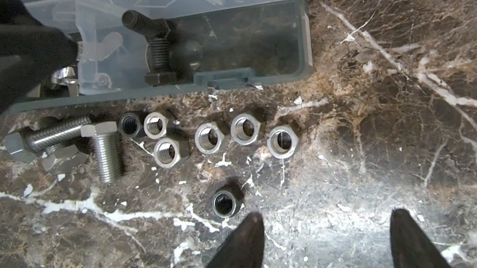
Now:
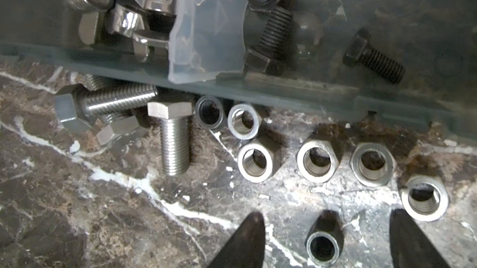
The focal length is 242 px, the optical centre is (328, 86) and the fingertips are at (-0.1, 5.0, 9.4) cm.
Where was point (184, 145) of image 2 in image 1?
[115, 157]
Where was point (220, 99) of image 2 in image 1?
[136, 113]
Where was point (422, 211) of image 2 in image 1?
[282, 152]
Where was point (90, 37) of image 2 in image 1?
[36, 93]
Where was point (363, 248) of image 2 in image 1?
[259, 198]
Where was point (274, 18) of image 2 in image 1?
[155, 46]
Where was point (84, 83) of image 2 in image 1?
[30, 126]
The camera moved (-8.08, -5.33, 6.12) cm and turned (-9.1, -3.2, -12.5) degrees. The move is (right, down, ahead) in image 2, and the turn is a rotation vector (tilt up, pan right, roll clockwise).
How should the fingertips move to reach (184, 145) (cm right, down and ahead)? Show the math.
Same point in image 1: (115, 157)
Lens distortion: small
Corrected for the turn = (115, 157) rotated by (9.1, 3.2, 12.5) degrees = (136, 72)
Disparity in y = 72 - 145 = -73 px
Pixels from centre = 72 - 86 = -14 px
Depth = (focal length · move down - pixels from centre · move ahead) / disparity = (242 · (-5.33) - (-14) · 6.12) / (-73) = (-1289.86 - (-85.68)) / (-73) = -1204.18 / (-73) = 16.5 cm
Right of the camera ≈ -9.9 cm
Down from the camera ≈ 3.8 cm
From the fingertips = (right, down, depth) - fingertips = (-9.9, 3.8, 16.5) - (-0.1, 5.0, 9.4) = (-9.8, -1.2, 7.1) cm
Between the fingers? no
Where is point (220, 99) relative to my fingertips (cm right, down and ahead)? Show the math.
Same point in image 1: (136, 113)
Lens distortion: small
Corrected for the turn = (136, 113) rotated by (9.1, 3.2, 12.5) degrees = (158, 35)
Disparity in y = 35 - 99 = -64 px
Pixels from centre = 35 - 86 = -51 px
Depth = (focal length · move down - pixels from centre · move ahead) / disparity = (242 · (-5.33) - (-51) · 6.12) / (-64) = (-1289.86 - (-312.12)) / (-64) = -977.74 / (-64) = 15.3 cm
Right of the camera = (x - centre x) · depth / focal length = (220 - 328) · 15.3 / 242 = -6.8 cm
Down from the camera = (y - centre y) · depth / focal length = (99 - 86) · 15.3 / 242 = 0.8 cm
From the fingertips = (right, down, depth) - fingertips = (-6.8, 0.8, 15.3) - (-0.1, 5.0, 9.4) = (-6.7, -4.2, 5.9) cm
Between the fingers? no
